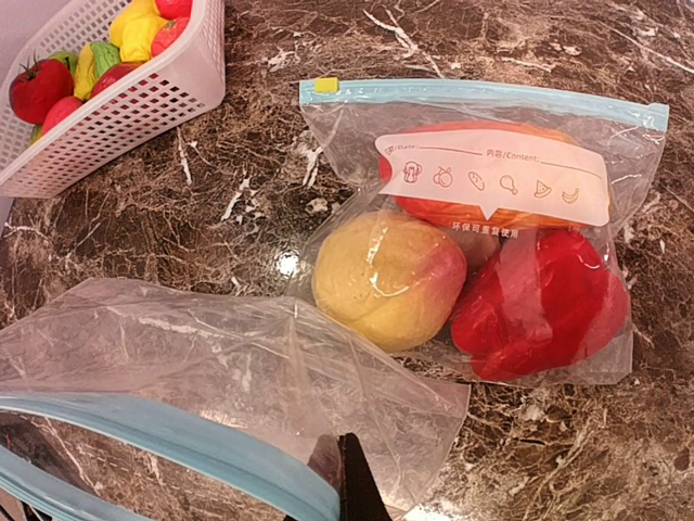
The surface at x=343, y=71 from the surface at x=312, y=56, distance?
3.7 cm

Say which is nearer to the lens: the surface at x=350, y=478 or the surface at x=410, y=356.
the surface at x=350, y=478

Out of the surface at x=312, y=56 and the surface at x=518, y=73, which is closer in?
the surface at x=518, y=73

